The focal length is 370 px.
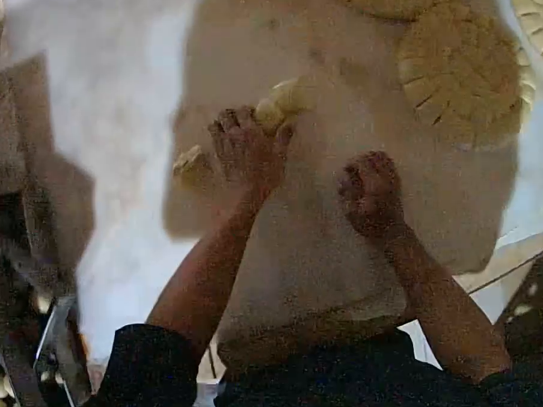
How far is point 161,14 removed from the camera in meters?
0.56

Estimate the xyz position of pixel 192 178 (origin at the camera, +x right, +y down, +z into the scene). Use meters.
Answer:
(-0.118, -0.037, 0.543)

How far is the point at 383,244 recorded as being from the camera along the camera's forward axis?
0.52 m

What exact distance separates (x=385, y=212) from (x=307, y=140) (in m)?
0.15

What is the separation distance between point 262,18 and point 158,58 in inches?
7.32

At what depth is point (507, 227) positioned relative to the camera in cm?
51.7

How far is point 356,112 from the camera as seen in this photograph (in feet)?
1.69

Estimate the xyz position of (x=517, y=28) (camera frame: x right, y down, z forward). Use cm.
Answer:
(43.8, -27.5, 48.0)

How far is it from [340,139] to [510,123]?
0.954ft

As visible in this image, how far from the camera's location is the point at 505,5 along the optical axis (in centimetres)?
48.4

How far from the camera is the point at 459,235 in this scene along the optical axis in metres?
0.52

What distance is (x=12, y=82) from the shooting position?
588 millimetres

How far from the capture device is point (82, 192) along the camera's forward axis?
575mm

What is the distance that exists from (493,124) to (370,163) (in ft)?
0.71

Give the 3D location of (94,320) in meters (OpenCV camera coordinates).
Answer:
(-0.298, 0.214, 0.570)

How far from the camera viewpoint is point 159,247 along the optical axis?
0.57m
